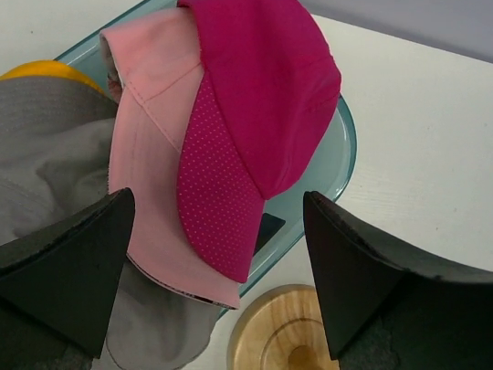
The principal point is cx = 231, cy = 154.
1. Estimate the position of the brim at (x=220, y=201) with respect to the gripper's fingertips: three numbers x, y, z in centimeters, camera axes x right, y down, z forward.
(-0.3, 1.4, 8.9)
